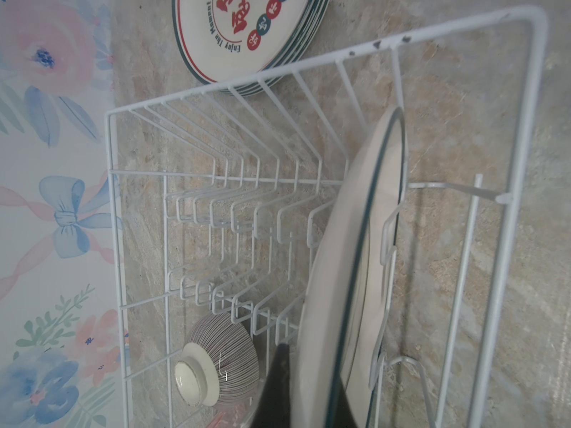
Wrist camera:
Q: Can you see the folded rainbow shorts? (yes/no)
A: no
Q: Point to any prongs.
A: (242, 218)
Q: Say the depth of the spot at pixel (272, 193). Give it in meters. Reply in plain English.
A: Measured from the camera, the spot at pixel (272, 193) is 0.290 m away.
